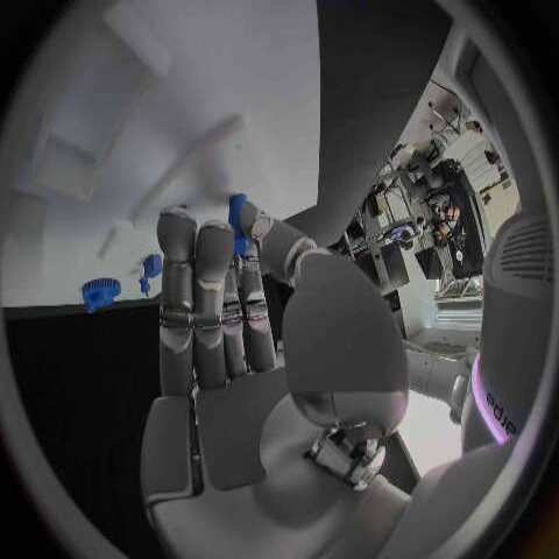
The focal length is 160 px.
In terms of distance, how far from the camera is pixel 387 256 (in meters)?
1.035

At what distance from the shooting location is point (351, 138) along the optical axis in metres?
0.113

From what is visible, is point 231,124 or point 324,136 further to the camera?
point 324,136

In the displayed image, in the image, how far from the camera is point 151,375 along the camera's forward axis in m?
0.329

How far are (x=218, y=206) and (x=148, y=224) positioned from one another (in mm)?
68

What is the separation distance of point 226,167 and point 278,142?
0.042m

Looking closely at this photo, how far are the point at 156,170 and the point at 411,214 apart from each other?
1395mm

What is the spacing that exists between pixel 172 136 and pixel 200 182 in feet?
0.131

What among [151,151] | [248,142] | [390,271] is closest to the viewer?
[151,151]

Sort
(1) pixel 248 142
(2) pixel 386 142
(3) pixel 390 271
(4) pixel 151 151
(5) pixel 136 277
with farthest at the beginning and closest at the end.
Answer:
(3) pixel 390 271 → (5) pixel 136 277 → (2) pixel 386 142 → (1) pixel 248 142 → (4) pixel 151 151

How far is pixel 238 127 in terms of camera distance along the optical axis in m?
0.078

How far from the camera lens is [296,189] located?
168 millimetres

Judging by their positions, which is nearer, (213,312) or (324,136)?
(213,312)

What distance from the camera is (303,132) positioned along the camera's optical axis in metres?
0.098

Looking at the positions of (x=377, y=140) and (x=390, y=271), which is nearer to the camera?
(x=377, y=140)

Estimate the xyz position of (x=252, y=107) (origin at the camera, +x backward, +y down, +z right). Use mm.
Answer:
(-70, -81, -13)

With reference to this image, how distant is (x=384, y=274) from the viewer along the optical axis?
0.963m

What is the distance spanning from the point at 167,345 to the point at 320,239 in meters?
0.443

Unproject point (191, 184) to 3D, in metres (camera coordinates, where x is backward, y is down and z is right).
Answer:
(-0.100, -0.057, -0.063)

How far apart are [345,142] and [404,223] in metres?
1.221

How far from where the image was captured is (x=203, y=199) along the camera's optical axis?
0.120 m

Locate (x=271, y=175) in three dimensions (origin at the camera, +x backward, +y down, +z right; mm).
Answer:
(-132, -77, -3)

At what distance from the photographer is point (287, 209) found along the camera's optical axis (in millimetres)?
207
